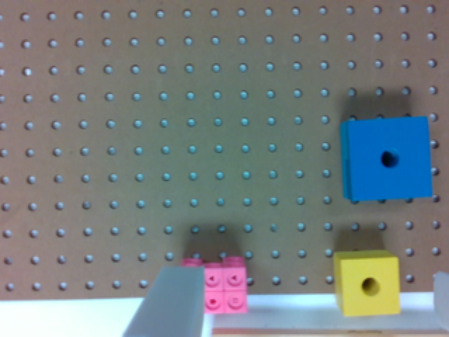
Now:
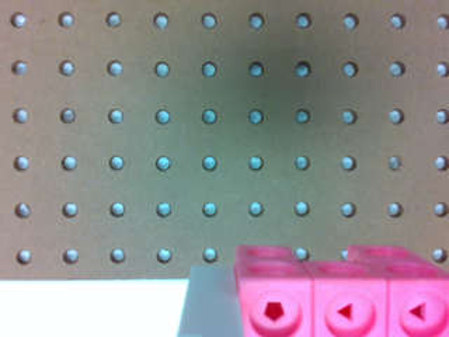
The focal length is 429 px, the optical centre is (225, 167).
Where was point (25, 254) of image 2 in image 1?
[63, 284]
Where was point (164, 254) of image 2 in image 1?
[143, 283]
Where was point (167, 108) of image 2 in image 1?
[144, 199]
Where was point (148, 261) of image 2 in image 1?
[134, 287]
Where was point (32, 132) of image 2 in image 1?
[67, 214]
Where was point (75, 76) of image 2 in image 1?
[91, 182]
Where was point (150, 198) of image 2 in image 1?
[135, 251]
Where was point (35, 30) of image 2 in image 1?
[68, 157]
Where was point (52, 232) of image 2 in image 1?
[78, 271]
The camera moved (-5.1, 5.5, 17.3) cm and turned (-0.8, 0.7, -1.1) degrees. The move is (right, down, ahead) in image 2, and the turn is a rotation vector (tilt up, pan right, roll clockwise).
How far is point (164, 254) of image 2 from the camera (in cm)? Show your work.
In image 1: (143, 283)
Lens distortion: small
Corrected for the turn = (143, 283) rotated by (0.8, -0.7, 1.1) degrees = (136, 275)
Parallax in x = 136 - 164 = -28 px
Pixels from centre = 136 - 225 = -89 px
Depth = (focal length · move right - pixels from centre · move ahead) / parallax = (429 · (-5.1) - (-89) · 17.3) / (-28) = (-2187.9 - (-1539.7)) / (-28) = -648.2 / (-28) = 23.2 cm
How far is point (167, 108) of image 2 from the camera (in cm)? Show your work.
In image 1: (144, 199)
Lens distortion: small
Corrected for the turn = (144, 199) rotated by (0.8, -0.7, 1.1) degrees = (138, 191)
Parallax in y = 191 - 108 = 83 px
Pixels from centre = 191 - 167 = 24 px
Depth = (focal length · move down - pixels from centre · move ahead) / parallax = (429 · 5.5 - 24 · 17.3) / 83 = (2359.5 - 415.2) / 83 = 1944.3 / 83 = 23.4 cm
